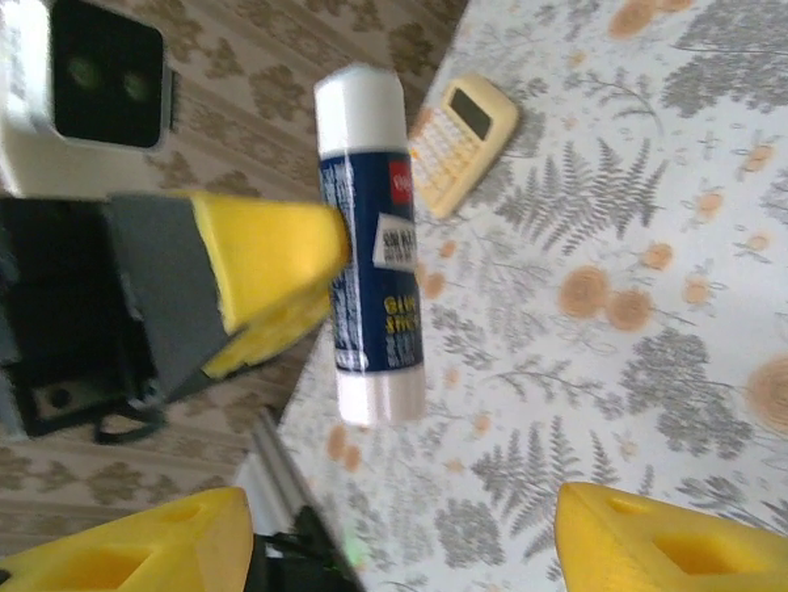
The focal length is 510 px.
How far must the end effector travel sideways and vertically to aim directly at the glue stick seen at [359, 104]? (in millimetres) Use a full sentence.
Pointing the fingers straight at the glue stick seen at [359, 104] calls for a shift of 10 mm to the left and 65 mm up.
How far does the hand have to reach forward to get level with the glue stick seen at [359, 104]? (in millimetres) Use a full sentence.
Along the gripper's pointing direction, the glue stick seen at [359, 104] lies ahead of the fingertips by 66 mm.
